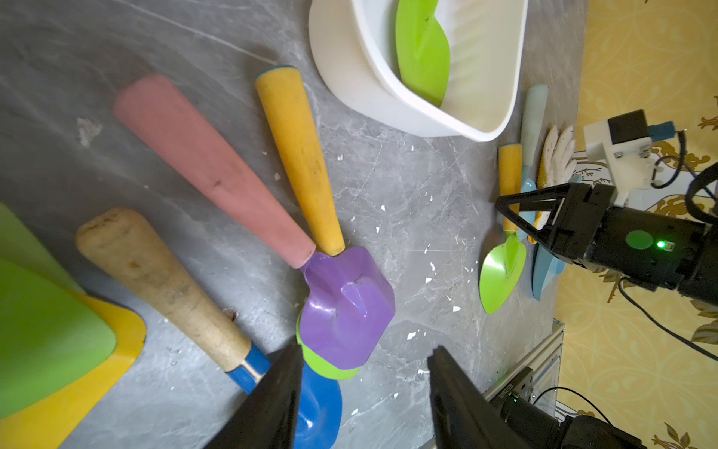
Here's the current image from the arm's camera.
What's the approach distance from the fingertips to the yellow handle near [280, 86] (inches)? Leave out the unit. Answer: 3
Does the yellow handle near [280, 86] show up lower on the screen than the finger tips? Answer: no
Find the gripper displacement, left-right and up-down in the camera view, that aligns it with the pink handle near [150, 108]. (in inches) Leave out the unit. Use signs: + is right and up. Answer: (-3, 3)
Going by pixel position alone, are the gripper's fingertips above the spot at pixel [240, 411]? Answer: yes
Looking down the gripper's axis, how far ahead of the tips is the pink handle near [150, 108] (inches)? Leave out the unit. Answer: 2
